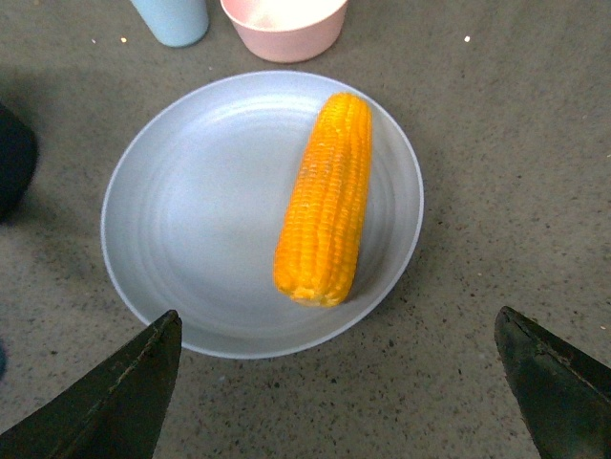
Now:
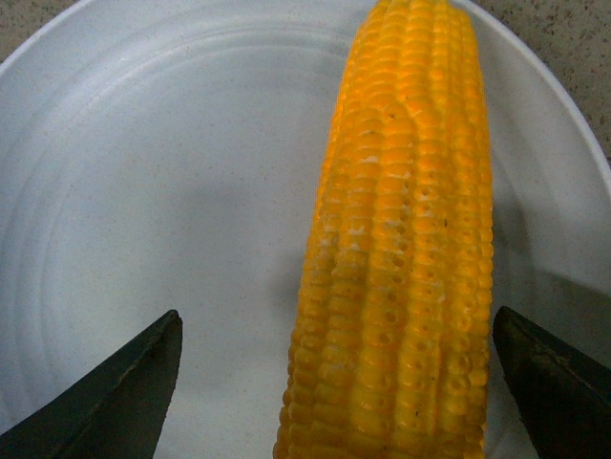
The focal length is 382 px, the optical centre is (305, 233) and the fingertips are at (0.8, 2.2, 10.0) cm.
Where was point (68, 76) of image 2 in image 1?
[190, 117]
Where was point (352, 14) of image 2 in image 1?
[322, 100]
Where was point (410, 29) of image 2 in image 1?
[340, 104]
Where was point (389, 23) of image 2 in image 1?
[333, 102]
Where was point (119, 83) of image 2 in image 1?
[212, 123]
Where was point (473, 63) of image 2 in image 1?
[364, 118]
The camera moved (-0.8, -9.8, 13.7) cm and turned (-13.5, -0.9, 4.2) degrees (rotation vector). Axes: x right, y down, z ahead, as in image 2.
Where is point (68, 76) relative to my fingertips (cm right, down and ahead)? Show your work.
In image 1: (190, 117)
Lens distortion: small
Without the rotation = (190, 117) rotated by (13.5, 0.9, -4.2) degrees = (172, 20)
Parallax in x = 172 − 68 = 104 px
Pixels from centre = 172 − 305 = -133 px
Depth = (focal length × move right − pixels from centre × move ahead) ÷ parallax = (382 × (-0.8) − (-133) × 13.7) ÷ 104 = (-305.6 − (-1822.1)) ÷ 104 = 1516.5 ÷ 104 = 14.6 cm
Right of the camera = (x − centre x) × depth ÷ focal length = (68 − 305) × 14.6 ÷ 382 = -9.1 cm
Down from the camera = (y − centre y) × depth ÷ focal length = (76 − 233) × 14.6 ÷ 382 = -6.0 cm
Offset = (right, down, depth) − fingertips = (-9.1, -6.0, 14.6) − (0.8, 2.2, 10.0) = (-9.9, -8.2, 4.6) cm
If I closed now, would that point be between the fingertips? no
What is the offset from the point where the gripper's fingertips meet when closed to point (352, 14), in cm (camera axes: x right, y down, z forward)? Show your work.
In image 1: (322, 100)
Lens distortion: small
Without the rotation = (322, 100) rotated by (13.5, 0.9, -4.2) degrees = (316, -14)
Parallax in x = 316 − 352 = -36 px
Pixels from centre = 316 − 305 = 11 px
Depth = (focal length × move right − pixels from centre × move ahead) ÷ parallax = (382 × (-0.8) − 11 × 13.7) ÷ (-36) = (-305.6 − 150.7) ÷ (-36) = -456.3 ÷ (-36) = 12.7 cm
Right of the camera = (x − centre x) × depth ÷ focal length = (352 − 305) × 12.7 ÷ 382 = 1.6 cm
Down from the camera = (y − centre y) × depth ÷ focal length = (14 − 233) × 12.7 ÷ 382 = -7.3 cm
Offset = (right, down, depth) − fingertips = (1.6, -7.3, 12.7) − (0.8, 2.2, 10.0) = (0.8, -9.5, 2.7) cm
If I closed now, would that point be between the fingertips? no
